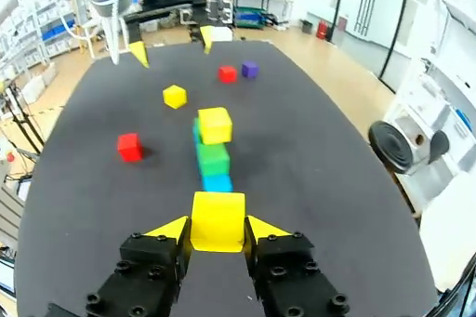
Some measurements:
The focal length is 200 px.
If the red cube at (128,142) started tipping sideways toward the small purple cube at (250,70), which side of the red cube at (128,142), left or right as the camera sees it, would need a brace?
right

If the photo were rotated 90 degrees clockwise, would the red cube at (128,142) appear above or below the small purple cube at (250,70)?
above

